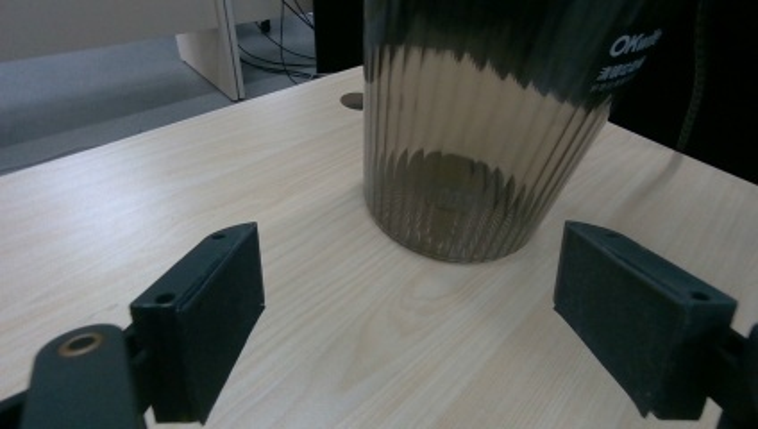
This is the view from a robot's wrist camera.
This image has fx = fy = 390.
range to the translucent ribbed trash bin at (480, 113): 23.2 cm
